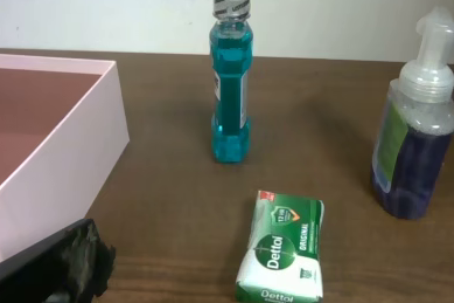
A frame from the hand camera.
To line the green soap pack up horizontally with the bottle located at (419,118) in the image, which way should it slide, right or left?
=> right
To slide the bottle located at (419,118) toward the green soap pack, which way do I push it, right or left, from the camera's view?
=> left
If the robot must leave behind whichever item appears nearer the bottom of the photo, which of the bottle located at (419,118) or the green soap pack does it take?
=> the bottle
